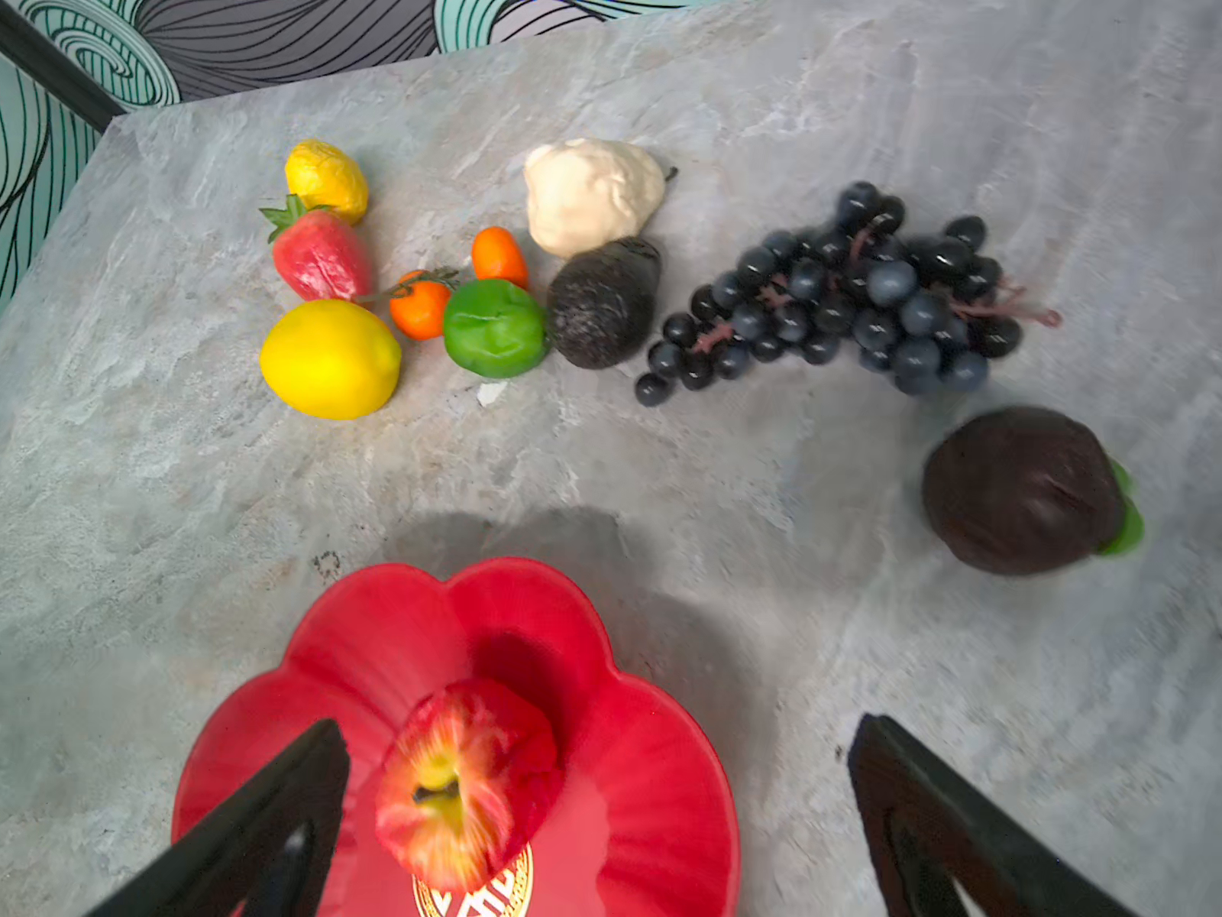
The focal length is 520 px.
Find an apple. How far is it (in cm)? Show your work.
Pixel: (472, 766)
Edge pixels: (395, 739), (535, 831)
Span in the image = √((535 − 395)² + (831 − 739)²) = 168 px
Physical span ≈ 6.2 cm
Distance = focal length × physical span / span in the image = 520 × 6.2 / 168 = 19.2 cm
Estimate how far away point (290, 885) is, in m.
0.080
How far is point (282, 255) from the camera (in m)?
0.349
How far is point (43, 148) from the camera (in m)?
0.567
